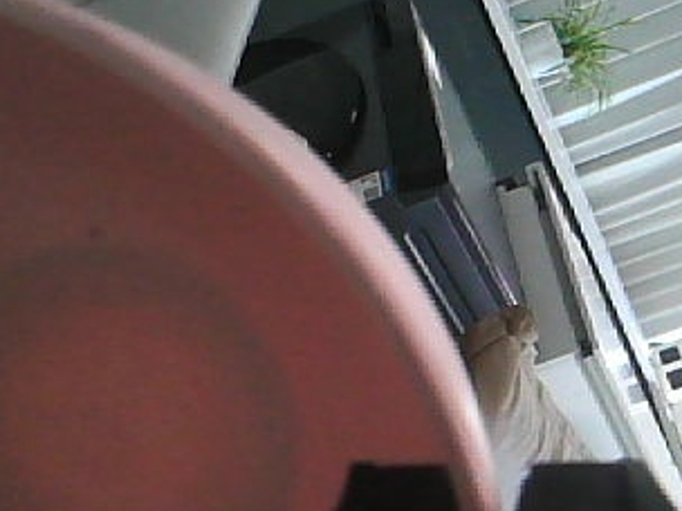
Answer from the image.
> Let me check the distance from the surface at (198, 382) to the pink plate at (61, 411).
2.1 cm
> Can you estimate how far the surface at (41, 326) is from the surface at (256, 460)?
3.5 cm
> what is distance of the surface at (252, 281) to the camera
14.4 cm
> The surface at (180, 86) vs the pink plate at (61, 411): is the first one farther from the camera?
no
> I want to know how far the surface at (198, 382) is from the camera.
15.4 cm
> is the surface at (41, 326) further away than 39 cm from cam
no
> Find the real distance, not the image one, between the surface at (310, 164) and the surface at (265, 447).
5.6 cm
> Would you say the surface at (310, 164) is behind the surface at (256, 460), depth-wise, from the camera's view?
no
